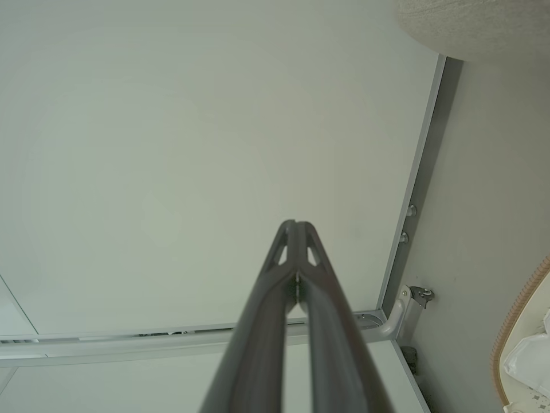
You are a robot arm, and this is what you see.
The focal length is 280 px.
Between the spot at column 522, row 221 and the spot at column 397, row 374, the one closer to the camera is the spot at column 522, row 221.
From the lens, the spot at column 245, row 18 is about 52.3cm away.
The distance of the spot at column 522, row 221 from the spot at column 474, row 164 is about 15.7cm.
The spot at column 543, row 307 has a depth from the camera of 31.0cm.
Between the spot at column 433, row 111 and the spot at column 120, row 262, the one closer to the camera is the spot at column 433, row 111.
